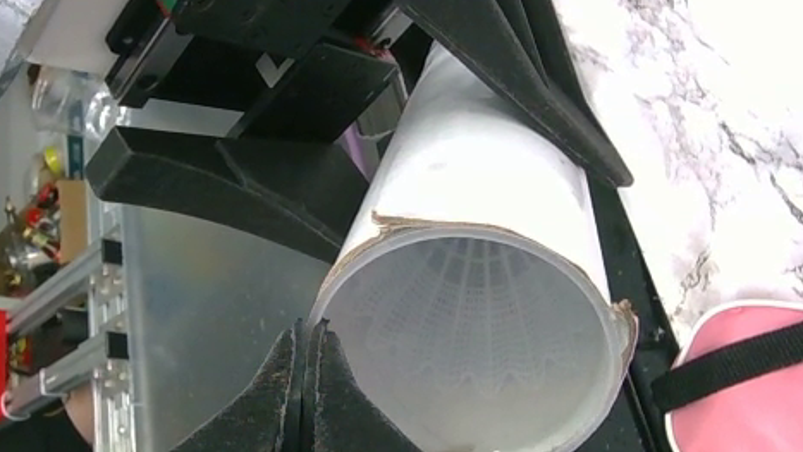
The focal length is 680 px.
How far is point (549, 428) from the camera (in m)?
0.154
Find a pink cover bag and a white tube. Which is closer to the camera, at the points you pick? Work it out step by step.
Pink cover bag: at (772, 394), depth ≈ 31.0 cm
White tube: at (463, 299), depth ≈ 15.6 cm
Depths: 15.6 < 31.0
Answer: white tube
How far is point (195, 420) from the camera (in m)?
0.646
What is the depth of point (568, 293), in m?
0.145
